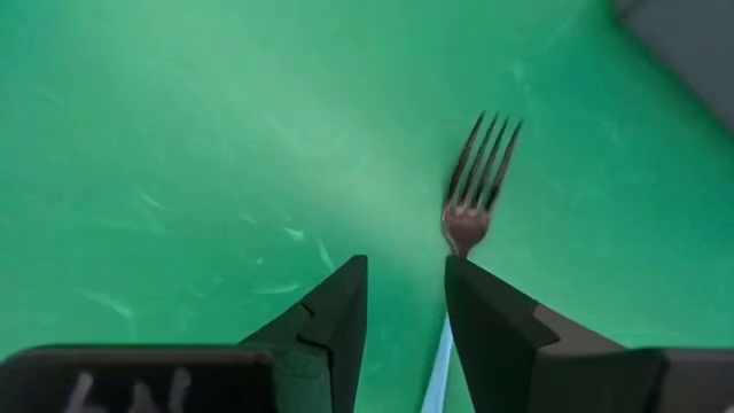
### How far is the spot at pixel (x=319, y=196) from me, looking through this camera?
155 mm

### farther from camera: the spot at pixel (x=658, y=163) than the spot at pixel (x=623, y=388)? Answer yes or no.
yes

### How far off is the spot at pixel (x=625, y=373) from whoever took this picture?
41 mm

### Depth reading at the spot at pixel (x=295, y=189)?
154 mm

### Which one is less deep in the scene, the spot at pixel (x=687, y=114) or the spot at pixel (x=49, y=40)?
the spot at pixel (x=49, y=40)

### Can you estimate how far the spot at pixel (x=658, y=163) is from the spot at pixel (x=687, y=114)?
30 mm

